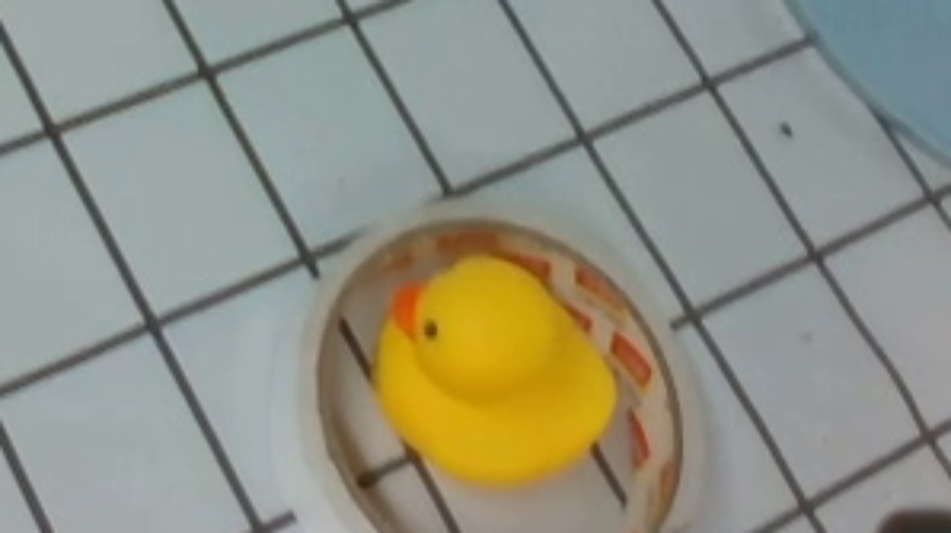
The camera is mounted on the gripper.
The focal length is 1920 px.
estimated width of the yellow duck @ (493, 384) (mm)	40
camera depth of the yellow duck @ (493, 384) (mm)	367
